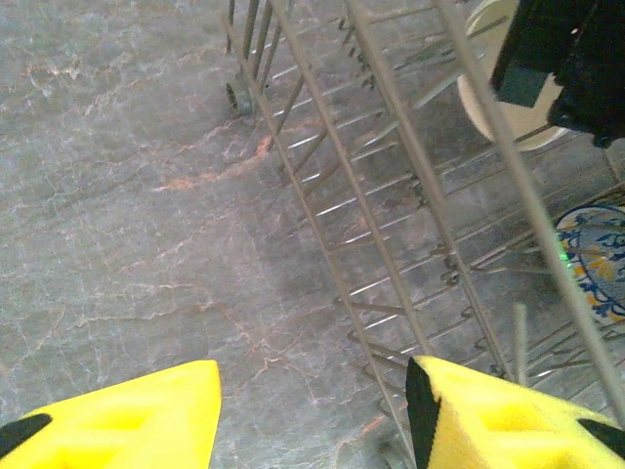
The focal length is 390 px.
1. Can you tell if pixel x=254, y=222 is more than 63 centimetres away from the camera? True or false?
False
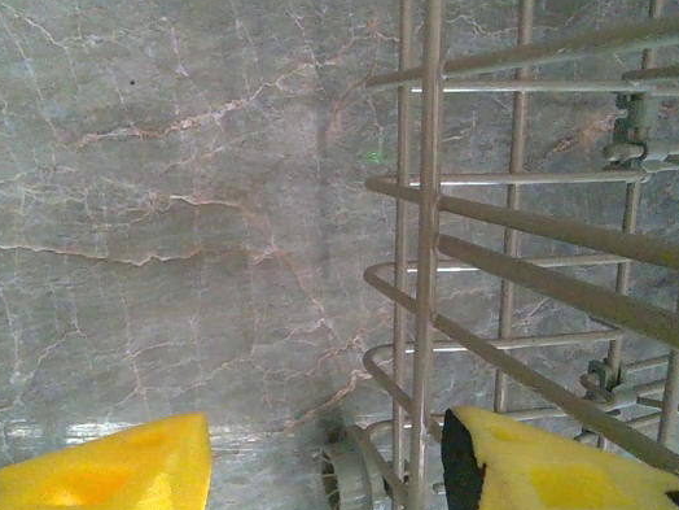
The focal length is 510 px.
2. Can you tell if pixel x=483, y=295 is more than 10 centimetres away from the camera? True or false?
True
